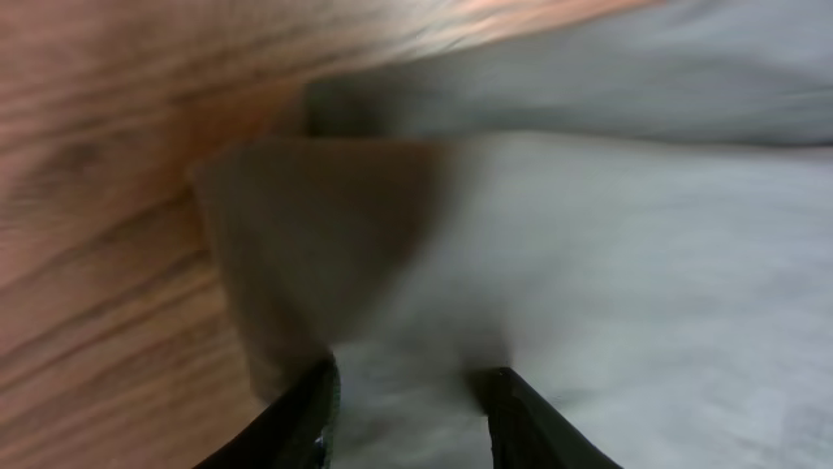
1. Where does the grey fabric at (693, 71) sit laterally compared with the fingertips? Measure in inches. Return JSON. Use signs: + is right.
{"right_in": 2.9}
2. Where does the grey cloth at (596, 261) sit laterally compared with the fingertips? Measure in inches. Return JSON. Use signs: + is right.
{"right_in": 2.1}
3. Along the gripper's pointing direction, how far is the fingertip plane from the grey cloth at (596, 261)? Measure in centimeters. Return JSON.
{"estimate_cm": 3.7}
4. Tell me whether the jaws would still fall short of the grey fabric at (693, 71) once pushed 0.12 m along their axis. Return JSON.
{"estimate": false}
